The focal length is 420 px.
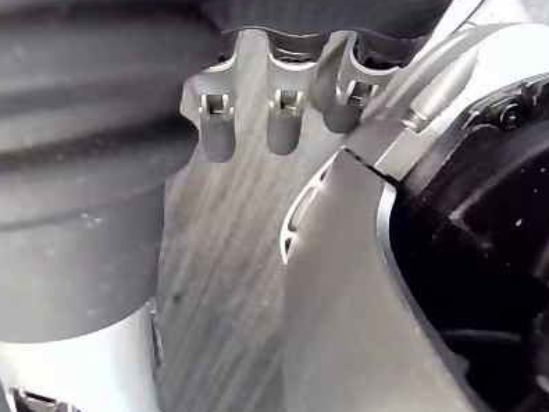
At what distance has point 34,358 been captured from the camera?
0.168 ft

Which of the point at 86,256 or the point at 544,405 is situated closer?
the point at 86,256

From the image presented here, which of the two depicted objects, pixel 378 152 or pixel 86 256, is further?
pixel 378 152

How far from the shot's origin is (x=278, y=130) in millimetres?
188

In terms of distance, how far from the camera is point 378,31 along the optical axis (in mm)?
93

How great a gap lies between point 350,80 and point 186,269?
55.5cm

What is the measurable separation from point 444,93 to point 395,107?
1.8 cm

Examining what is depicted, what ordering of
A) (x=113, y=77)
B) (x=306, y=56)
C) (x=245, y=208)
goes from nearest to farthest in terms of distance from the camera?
1. (x=113, y=77)
2. (x=306, y=56)
3. (x=245, y=208)

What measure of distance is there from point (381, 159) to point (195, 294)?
56.8 cm

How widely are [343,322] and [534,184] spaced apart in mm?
88

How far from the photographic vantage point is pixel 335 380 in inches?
3.67

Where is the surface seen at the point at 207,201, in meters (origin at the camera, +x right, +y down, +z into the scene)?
(-0.100, -0.007, 0.620)

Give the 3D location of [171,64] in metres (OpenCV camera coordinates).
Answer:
(-0.011, -0.015, 0.046)

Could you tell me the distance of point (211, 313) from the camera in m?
0.684

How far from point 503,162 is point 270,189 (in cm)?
47.4

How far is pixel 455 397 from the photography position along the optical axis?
6.8cm

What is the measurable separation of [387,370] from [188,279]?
0.610 metres

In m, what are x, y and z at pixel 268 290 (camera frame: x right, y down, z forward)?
(-0.009, 0.137, 0.668)

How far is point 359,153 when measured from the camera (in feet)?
0.550

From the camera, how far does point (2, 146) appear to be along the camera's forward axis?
0.128 ft

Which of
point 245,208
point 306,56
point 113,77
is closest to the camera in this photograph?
point 113,77

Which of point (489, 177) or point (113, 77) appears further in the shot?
point (489, 177)

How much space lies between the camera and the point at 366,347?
90 millimetres
